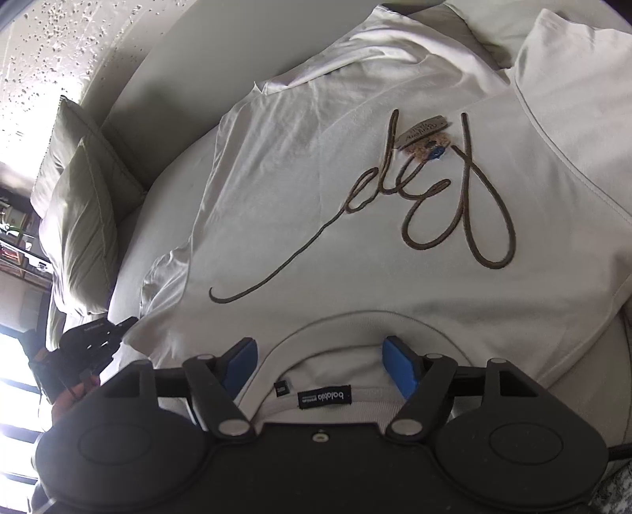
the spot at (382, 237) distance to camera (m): 0.190
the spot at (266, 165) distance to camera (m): 0.323
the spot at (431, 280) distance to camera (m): 0.158
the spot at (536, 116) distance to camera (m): 0.153
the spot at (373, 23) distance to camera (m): 0.326
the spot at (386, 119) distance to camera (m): 0.237
